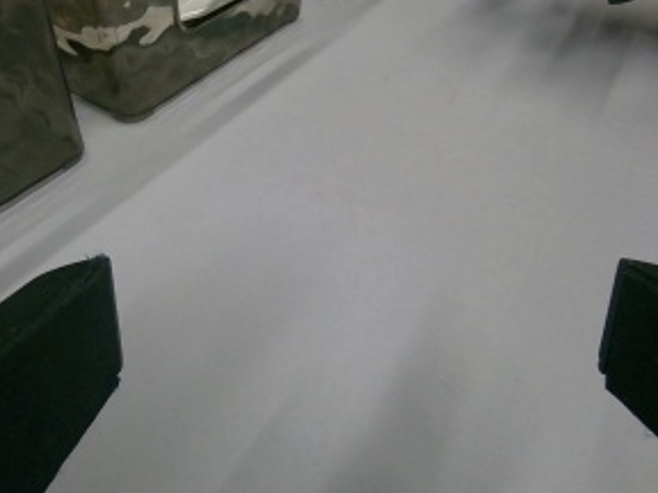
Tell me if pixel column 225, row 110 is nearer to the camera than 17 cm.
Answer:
No.
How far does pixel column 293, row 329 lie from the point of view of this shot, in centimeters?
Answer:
16.6 cm, roughly.
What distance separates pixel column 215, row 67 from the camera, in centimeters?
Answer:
It's 25.6 cm away.
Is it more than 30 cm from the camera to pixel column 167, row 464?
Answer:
No.
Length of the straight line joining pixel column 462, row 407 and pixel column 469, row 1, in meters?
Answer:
Roughly 0.314 m in a straight line.
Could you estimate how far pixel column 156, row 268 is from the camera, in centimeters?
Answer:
Its depth is about 17.5 cm.
